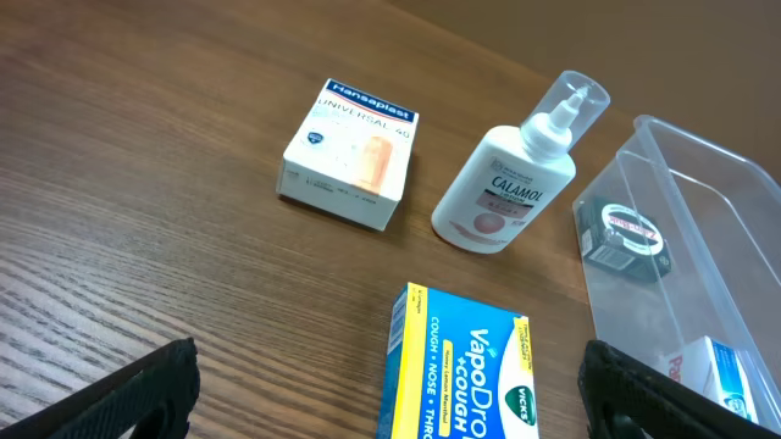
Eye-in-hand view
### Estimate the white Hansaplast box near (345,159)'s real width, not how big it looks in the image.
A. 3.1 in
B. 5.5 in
A

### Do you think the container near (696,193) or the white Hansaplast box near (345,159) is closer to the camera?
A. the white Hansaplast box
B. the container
A

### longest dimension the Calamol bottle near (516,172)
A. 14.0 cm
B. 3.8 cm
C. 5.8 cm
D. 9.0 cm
A

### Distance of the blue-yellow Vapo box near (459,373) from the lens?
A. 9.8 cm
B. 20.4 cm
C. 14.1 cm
B

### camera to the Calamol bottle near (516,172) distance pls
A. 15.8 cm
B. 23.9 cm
B

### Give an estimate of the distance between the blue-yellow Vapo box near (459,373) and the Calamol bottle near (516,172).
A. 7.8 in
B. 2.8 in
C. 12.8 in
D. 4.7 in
D

